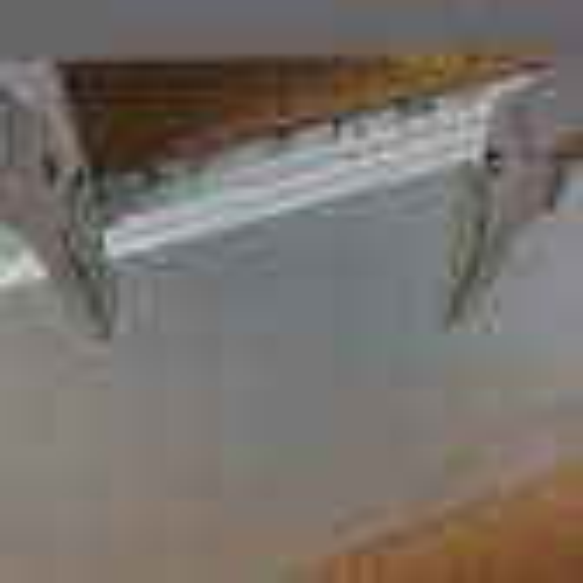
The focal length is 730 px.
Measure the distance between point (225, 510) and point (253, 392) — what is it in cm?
7.6

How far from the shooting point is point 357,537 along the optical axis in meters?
0.428

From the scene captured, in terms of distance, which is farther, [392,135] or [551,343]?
[551,343]

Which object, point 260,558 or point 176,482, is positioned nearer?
point 176,482

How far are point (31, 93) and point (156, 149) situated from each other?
79 millimetres

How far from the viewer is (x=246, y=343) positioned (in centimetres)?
32.6

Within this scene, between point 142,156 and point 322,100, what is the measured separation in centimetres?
9.3

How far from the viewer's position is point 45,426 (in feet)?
1.007

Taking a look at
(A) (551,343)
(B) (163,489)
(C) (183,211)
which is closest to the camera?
(C) (183,211)

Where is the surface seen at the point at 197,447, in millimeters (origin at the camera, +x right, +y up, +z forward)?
(-48, -74, 346)

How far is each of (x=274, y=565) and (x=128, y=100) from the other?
0.267m

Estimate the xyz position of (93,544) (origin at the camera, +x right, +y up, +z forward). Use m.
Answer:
(-0.098, -0.122, 0.354)

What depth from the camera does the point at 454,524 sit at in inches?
17.20

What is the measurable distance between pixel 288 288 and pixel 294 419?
7.8 cm

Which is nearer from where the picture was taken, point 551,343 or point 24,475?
point 24,475

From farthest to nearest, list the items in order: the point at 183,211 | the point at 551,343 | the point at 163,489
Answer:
the point at 551,343 > the point at 163,489 > the point at 183,211

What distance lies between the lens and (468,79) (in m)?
0.366

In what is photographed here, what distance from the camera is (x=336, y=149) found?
345 millimetres

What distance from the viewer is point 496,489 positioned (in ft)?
1.463

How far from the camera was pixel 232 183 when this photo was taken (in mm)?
322

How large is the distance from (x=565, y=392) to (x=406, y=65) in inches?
8.22

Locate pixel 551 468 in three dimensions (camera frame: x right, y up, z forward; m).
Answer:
(0.157, -0.109, 0.456)

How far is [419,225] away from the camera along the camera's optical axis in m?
0.330
